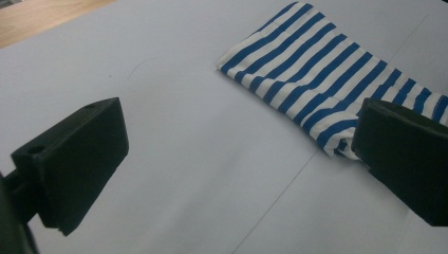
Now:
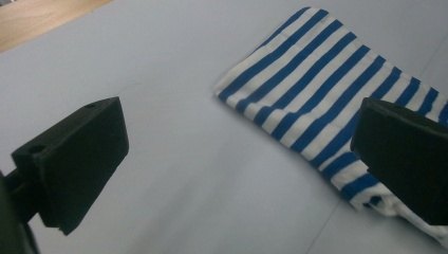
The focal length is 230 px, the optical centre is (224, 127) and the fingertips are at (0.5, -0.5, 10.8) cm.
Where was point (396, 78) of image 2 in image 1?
[367, 60]
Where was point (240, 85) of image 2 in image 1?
[239, 60]
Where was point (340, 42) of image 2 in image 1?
[322, 31]
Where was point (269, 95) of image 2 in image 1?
[263, 69]
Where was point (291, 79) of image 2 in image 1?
[281, 58]
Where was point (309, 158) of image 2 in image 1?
[292, 116]
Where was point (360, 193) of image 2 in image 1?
[331, 138]
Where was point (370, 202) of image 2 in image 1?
[338, 147]
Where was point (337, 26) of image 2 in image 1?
[320, 18]
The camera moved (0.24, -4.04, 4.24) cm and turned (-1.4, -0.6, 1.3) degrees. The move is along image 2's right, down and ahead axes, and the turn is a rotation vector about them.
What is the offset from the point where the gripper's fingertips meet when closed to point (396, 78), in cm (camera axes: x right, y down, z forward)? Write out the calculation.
Match in image 1: (367, 60)
Lens distortion: small
With the camera's turn undone = (367, 60) rotated by (1.4, 0.6, -1.3) degrees = (370, 50)
Shift in y = 50 - 78 = -28 px
Pixels from centre = 50 - 127 = -77 px
Depth = (focal length × move down - pixels from centre × move ahead) / shift = (230 × (-4.04) - (-77) × 4.24) / (-28) = (-929.2 - (-326.48)) / (-28) = -602.72 / (-28) = 21.5 cm
Right of the camera ≈ 16.3 cm
Down from the camera ≈ -4.6 cm
Offset = (right, down, depth) - fingertips = (16.3, -4.6, 21.5) - (0.5, -0.5, 10.8) = (15.8, -4.1, 10.7) cm
Between the fingers? no
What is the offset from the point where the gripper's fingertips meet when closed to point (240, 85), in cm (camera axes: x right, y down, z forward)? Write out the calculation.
Match in image 1: (239, 60)
Lens distortion: small
With the camera's turn undone = (239, 60) rotated by (1.4, 0.6, -1.3) degrees = (240, 53)
Shift in y = 53 - 85 = -32 px
Pixels from centre = 53 - 127 = -74 px
Depth = (focal length × move down - pixels from centre × move ahead) / shift = (230 × (-4.04) - (-74) × 4.24) / (-32) = (-929.2 - (-313.76)) / (-32) = -615.44 / (-32) = 19.2 cm
Right of the camera = (x - centre x) × depth / focal length = (240 - 224) × 19.2 / 230 = 1.3 cm
Down from the camera = (y - centre y) × depth / focal length = (85 - 127) × 19.2 / 230 = -3.5 cm
Offset = (right, down, depth) - fingertips = (1.3, -3.5, 19.2) - (0.5, -0.5, 10.8) = (0.8, -3.0, 8.4) cm
Between the fingers? no
